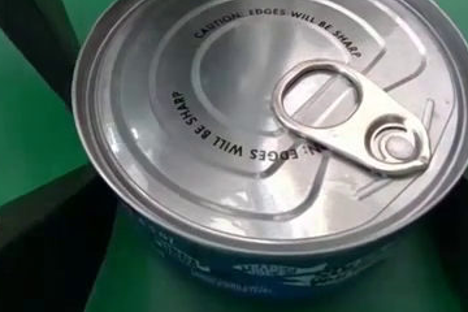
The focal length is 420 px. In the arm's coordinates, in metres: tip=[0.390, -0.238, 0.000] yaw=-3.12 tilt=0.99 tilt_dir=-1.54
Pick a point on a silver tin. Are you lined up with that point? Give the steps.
Silver tin: pixel (247, 198)
Where the gripper would land if it went straight down: (273, 173)
Offset right in the image ≈ -0.007 m
Offset up in the image ≈ -0.021 m
Image right, in the arm's axes = (cos(yaw), sin(yaw)) = (cos(-3.12), sin(-3.12)) = (-1.000, -0.022)
Image up, in the arm's axes = (-sin(yaw), cos(yaw)) = (0.022, -1.000)
Move = offset right · image right + offset up · image up = -0.007 · (-1.000, -0.022) + (-0.021) · (0.022, -1.000) = (0.007, 0.021) m
Target = tip + move = (0.390, -0.238) + (0.007, 0.021) = (0.397, -0.217) m
Length of the move = √(0.007² + 0.021²) = 0.022 m
Lined up (within 0.02 m)? 0.022 ≥ 0.02, so no
